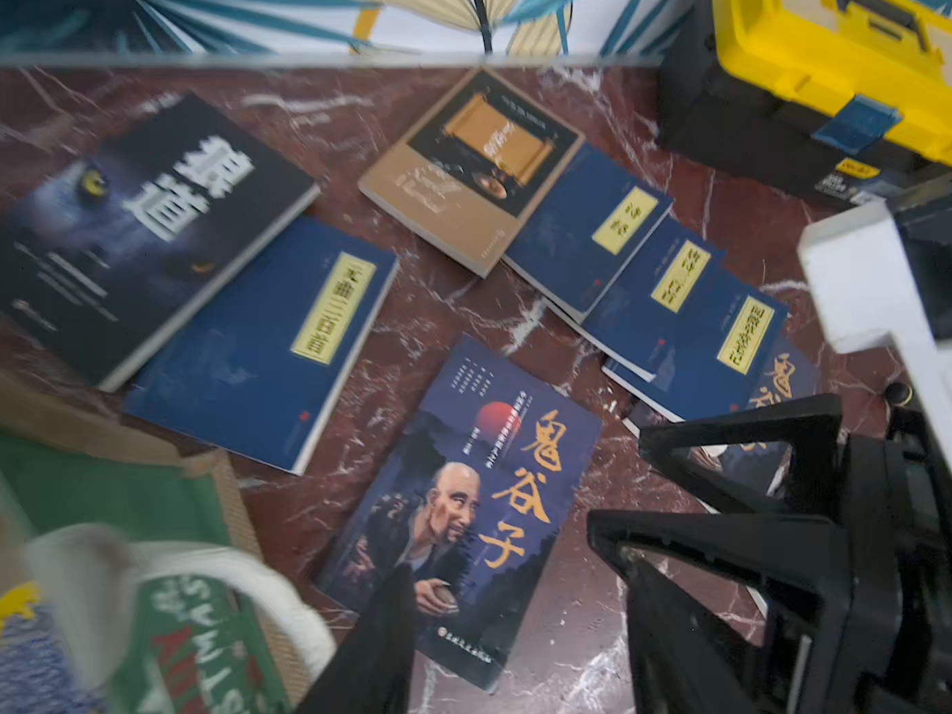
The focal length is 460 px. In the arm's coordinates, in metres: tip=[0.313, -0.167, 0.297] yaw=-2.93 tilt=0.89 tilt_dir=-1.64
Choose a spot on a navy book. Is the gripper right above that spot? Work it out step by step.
Navy book: pixel (464, 505)
Spot straight below the gripper: (400, 530)
Error right in the picture ≈ 0.048 m
Error up in the picture ≈ 0.016 m
Picture right, in the arm's axes = (cos(yaw), sin(yaw)) = (cos(-2.93), sin(-2.93)) = (-0.978, -0.210)
Picture up, in the arm's axes = (-sin(yaw), cos(yaw)) = (0.210, -0.978)
Move = error right × picture right + error up × picture up = 0.048 × (-0.978, -0.210) + 0.016 × (0.210, -0.978) = (-0.044, -0.026) m
Target = tip + move = (0.313, -0.167) + (-0.044, -0.026) = (0.269, -0.193) m
Length of the move = √((-0.044)² + (-0.026)²) = 0.051 m
Lined up (within 0.02 m)? 0.051 ≥ 0.02, so no
